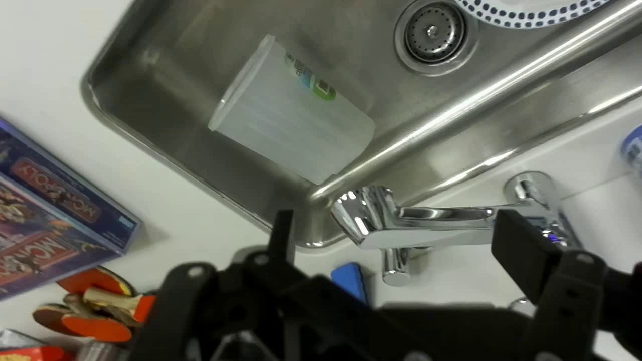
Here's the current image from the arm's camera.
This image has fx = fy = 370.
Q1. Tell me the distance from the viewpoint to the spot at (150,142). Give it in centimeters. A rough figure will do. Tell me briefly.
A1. Depth: 53 cm.

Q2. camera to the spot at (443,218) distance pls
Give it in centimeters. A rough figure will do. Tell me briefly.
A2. Depth: 34 cm.

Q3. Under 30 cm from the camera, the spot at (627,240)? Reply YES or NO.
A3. NO

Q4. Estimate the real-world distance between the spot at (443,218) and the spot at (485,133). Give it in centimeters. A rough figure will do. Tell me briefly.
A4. Close to 26 cm.

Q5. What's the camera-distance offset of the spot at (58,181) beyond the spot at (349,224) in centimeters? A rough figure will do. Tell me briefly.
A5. It's 21 cm deeper.

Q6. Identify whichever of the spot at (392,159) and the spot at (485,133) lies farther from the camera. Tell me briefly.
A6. That would be the spot at (392,159).

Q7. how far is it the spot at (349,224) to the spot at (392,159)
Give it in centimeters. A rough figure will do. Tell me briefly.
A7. It comes to 34 cm.

